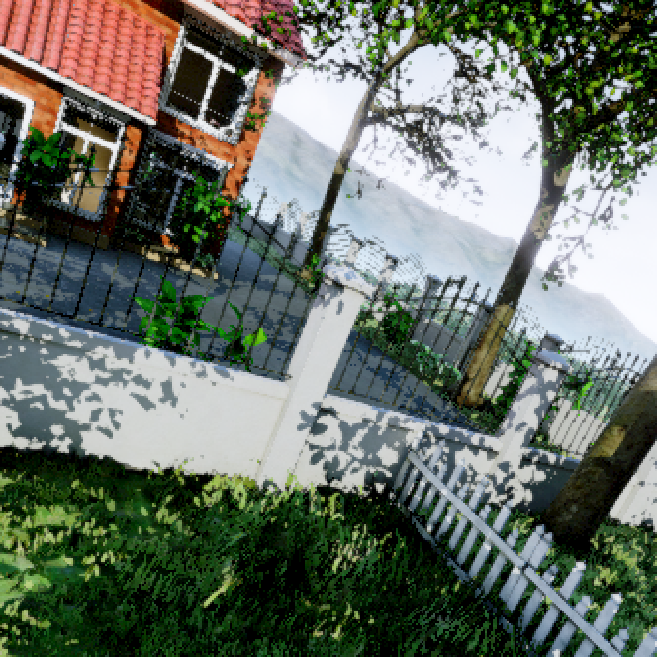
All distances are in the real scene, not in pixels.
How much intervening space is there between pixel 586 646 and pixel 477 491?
2006 millimetres

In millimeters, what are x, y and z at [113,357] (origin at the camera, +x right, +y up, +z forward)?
(-1925, -328, 6168)

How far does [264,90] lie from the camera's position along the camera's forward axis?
63.5ft

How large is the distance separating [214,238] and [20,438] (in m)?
13.1

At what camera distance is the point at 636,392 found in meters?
7.71

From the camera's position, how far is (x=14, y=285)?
11.1 metres

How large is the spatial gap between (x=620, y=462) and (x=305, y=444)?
158 inches

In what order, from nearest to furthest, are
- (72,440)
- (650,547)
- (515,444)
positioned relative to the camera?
(72,440)
(515,444)
(650,547)

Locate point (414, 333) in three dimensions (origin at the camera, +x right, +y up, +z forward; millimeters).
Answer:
(3197, -312, 22933)

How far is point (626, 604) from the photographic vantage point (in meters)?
6.62

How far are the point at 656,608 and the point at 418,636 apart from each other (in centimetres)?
352

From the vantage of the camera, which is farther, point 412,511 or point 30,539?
point 412,511

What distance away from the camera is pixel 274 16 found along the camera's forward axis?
13.5m

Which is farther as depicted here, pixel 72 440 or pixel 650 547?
pixel 650 547

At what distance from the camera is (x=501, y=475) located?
8.41 m

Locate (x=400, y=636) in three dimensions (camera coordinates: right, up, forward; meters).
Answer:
(0.61, -2.63, 5.01)

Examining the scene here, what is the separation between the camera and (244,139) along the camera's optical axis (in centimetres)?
1954

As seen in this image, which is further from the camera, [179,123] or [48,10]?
[179,123]

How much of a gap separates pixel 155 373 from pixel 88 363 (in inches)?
22.9

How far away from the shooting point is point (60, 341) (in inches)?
234

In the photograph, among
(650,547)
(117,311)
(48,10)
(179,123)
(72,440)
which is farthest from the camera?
(179,123)

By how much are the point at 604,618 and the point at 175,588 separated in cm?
348

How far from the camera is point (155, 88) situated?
1679cm
